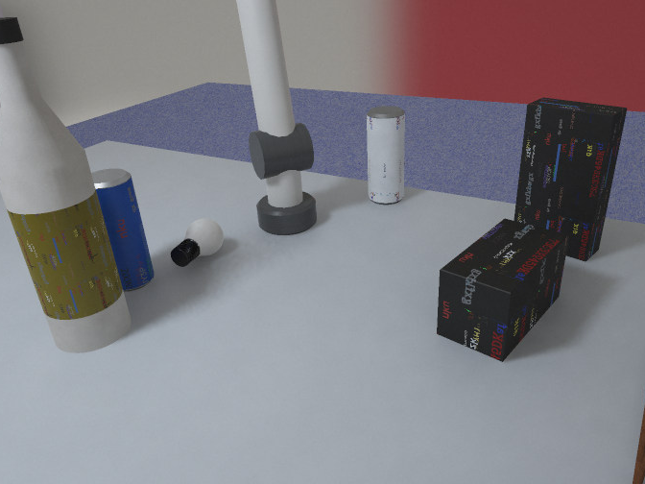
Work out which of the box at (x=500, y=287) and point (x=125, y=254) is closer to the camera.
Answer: the box at (x=500, y=287)
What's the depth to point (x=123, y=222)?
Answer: 23.2 inches
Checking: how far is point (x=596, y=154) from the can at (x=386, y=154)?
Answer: 10.8 inches
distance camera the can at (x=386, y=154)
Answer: 29.9 inches
